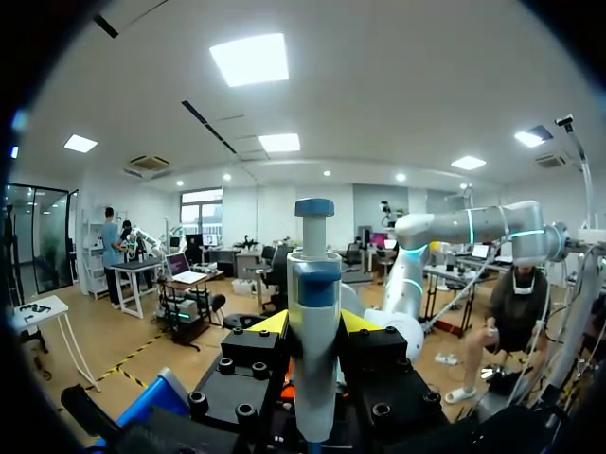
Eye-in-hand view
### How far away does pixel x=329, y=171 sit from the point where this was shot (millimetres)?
4367 mm

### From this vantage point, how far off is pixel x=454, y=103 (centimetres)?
147.0 cm

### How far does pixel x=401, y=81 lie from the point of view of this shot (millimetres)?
1377 mm

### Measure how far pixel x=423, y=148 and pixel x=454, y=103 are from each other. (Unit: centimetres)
148.0 cm

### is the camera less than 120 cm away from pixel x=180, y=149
no

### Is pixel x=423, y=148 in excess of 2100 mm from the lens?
yes

